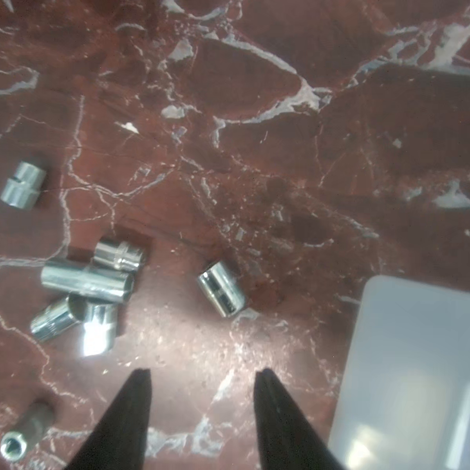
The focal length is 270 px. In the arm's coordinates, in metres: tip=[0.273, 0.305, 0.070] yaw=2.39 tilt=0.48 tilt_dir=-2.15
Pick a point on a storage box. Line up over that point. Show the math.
Storage box: at (441, 366)
Spot straight below the gripper: (210, 326)
Gap right in the image ≈ 0.123 m
Gap up in the image ≈ -0.015 m
Image right, in the arm's axes = (cos(yaw), sin(yaw)) = (cos(2.39), sin(2.39)) = (-0.731, 0.683)
Image up, in the arm's axes = (-sin(yaw), cos(yaw)) = (-0.683, -0.731)
Move = gap right × image right + gap up × image up = 0.123 × (-0.731, 0.683) + (-0.015) × (-0.683, -0.731) = (-0.080, 0.095) m
Goal = tip + move = (0.273, 0.305) + (-0.080, 0.095) = (0.193, 0.400) m
Distance to move = √((-0.080)² + 0.095²) = 0.124 m
Already lined up (within 0.02 m)? 0.124 ≥ 0.02, so no
